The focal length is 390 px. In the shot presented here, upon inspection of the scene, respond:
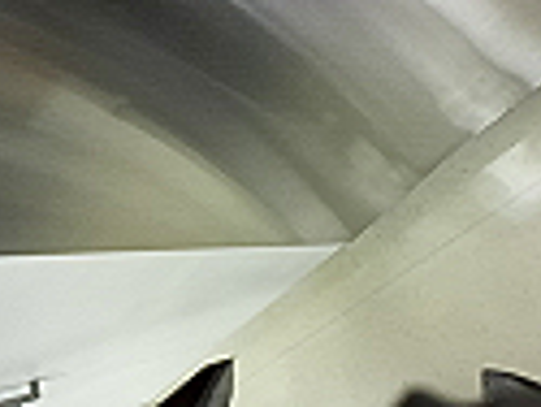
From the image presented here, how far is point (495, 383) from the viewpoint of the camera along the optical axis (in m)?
0.111

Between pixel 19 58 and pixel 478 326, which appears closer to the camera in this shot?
pixel 19 58

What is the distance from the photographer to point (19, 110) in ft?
0.805

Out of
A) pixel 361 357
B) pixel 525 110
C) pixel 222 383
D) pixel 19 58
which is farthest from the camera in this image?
pixel 361 357

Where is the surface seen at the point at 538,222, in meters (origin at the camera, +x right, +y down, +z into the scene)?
(0.474, 0.035, 0.651)

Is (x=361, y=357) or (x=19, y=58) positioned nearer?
(x=19, y=58)

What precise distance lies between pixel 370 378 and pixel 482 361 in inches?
10.14

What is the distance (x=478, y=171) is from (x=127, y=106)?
2.194 ft

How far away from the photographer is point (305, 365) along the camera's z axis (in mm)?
1014

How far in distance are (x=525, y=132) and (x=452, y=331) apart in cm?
40.5

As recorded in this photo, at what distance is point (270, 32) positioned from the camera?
281 millimetres

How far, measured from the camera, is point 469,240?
2.396 feet

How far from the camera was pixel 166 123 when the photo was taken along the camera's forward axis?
0.308 m

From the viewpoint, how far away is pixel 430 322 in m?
0.777

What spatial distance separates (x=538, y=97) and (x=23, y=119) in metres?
0.755

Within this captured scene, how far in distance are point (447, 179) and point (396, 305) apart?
292 millimetres

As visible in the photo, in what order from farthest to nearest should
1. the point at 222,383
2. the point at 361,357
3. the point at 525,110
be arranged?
the point at 361,357
the point at 525,110
the point at 222,383

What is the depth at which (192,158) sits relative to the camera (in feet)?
1.155

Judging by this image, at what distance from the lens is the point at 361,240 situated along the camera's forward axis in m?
0.907

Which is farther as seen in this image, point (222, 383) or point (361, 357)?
point (361, 357)

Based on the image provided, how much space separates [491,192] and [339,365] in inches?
20.98

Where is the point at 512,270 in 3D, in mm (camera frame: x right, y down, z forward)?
(442, 123, 677)

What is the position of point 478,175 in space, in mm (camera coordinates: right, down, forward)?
(401, -54, 723)
